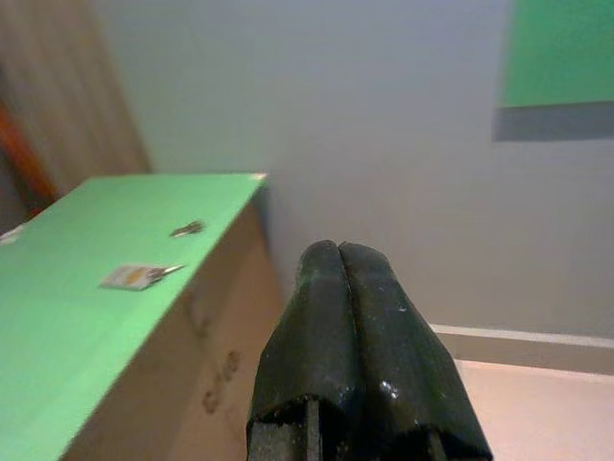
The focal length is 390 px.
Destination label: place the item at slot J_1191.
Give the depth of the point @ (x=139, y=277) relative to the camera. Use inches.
Close to 21.7 in.

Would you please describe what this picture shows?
A dark two-fingered gripper points into a room with a pale wall, where a few small items lie on a raised green surface to the left.

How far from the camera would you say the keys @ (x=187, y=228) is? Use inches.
Its depth is about 24.9 in.

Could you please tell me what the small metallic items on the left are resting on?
The green surface

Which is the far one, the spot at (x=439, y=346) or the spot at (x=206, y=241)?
Looks like the spot at (x=206, y=241).

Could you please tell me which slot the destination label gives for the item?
The label gives slot J_1191.

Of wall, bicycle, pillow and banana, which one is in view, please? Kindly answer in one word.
Wall

